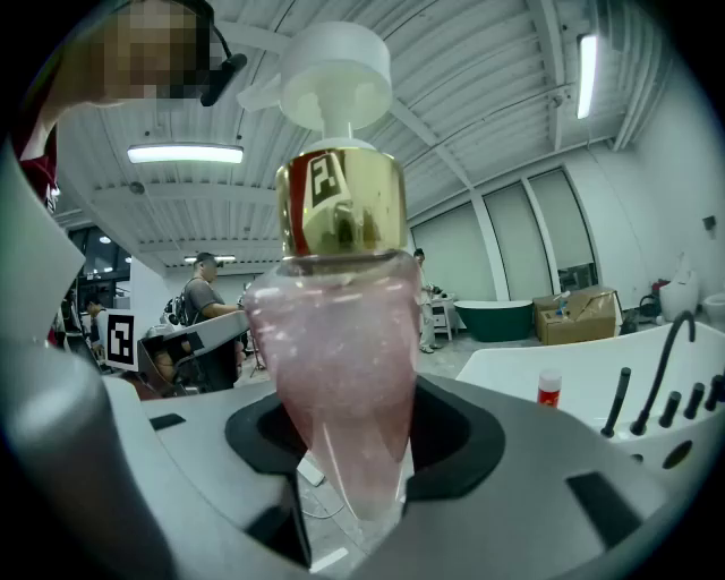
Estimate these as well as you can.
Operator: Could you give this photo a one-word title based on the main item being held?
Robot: Dispenser
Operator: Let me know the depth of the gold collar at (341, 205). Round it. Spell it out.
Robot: Seven centimetres
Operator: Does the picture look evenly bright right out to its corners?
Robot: No, the corners are black
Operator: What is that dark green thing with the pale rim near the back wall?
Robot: A bathtub
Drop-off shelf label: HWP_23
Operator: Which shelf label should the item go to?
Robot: It should go to the shelf labelled HWP_23.
